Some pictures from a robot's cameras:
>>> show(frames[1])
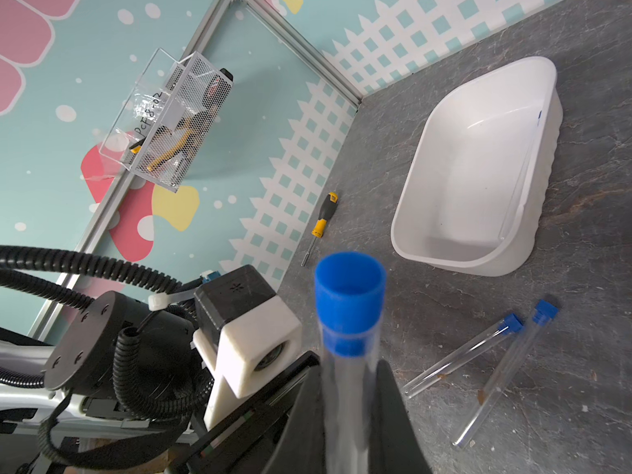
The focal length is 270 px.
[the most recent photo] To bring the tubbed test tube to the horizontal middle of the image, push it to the left.
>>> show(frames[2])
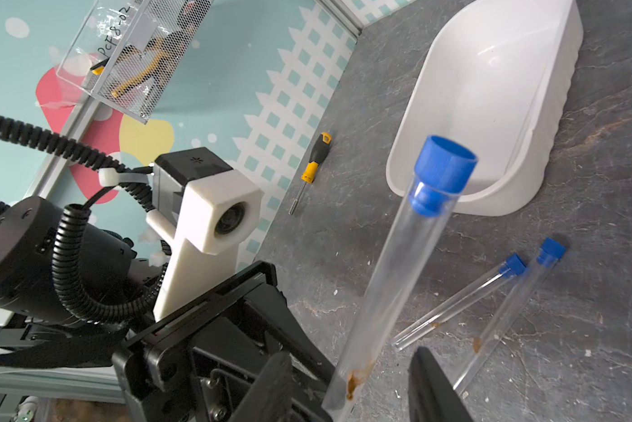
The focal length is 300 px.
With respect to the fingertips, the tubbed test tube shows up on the right side of the frame.
